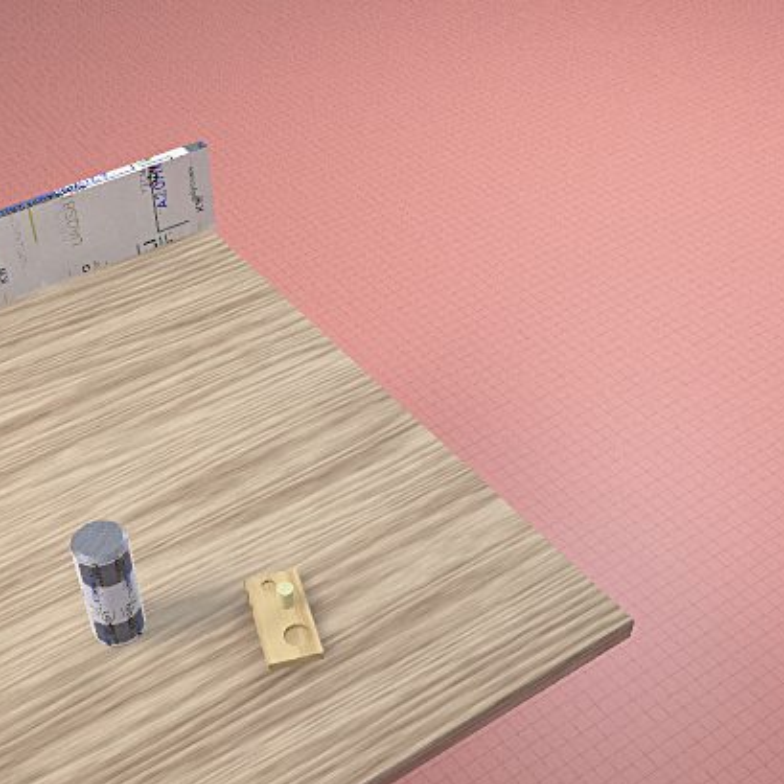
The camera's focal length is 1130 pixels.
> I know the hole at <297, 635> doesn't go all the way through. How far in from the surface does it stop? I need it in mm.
6 mm
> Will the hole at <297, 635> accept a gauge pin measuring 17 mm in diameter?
Yes
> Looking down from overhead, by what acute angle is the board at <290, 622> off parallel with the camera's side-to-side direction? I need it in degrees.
72 degrees
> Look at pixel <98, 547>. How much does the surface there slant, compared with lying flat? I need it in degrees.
2 degrees
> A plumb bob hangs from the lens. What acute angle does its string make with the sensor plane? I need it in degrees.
41 degrees
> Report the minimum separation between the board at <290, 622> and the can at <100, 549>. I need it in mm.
105 mm
